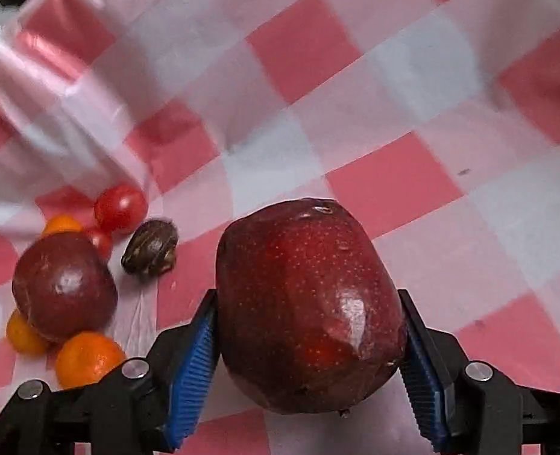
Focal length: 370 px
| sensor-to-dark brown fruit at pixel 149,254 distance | 19.3 centimetres |
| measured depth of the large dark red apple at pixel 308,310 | 8.1 centimetres |
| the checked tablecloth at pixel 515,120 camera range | 15.9 centimetres |
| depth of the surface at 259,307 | 8.7 centimetres |
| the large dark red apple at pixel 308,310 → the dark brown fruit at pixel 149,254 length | 13.5 centimetres |
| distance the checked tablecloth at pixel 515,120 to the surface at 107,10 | 23.6 centimetres |
